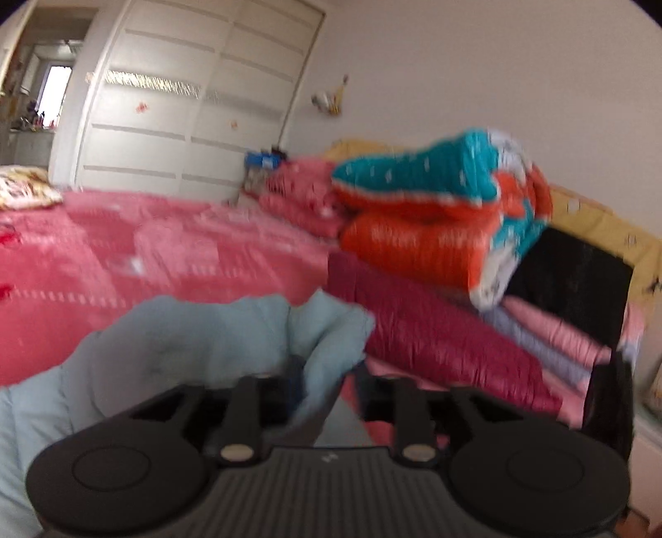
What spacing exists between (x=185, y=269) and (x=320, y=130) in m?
1.789

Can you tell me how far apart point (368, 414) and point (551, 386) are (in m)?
0.680

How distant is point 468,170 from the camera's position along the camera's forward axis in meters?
0.605

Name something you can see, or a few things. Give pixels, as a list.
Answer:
- pale blue jacket (185,343)

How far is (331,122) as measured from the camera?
1.874 m

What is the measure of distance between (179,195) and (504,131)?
207.6 centimetres

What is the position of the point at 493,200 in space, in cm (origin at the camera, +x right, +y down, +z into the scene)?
(38.5, -21.3, 64.1)

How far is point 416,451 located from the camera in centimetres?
6.0

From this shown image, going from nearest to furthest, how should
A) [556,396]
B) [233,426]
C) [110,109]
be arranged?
[233,426] → [556,396] → [110,109]

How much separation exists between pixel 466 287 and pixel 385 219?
34.9cm

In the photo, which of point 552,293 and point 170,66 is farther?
point 170,66

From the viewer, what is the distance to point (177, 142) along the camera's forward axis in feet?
5.833

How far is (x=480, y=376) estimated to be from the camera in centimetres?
42.7

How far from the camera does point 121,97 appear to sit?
4.460 ft

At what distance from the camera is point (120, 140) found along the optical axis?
4.955 feet

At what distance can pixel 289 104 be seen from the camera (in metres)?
2.152

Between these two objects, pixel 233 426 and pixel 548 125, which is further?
pixel 548 125

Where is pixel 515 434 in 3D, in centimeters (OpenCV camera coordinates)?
(4.5, 3.5, 6.0)
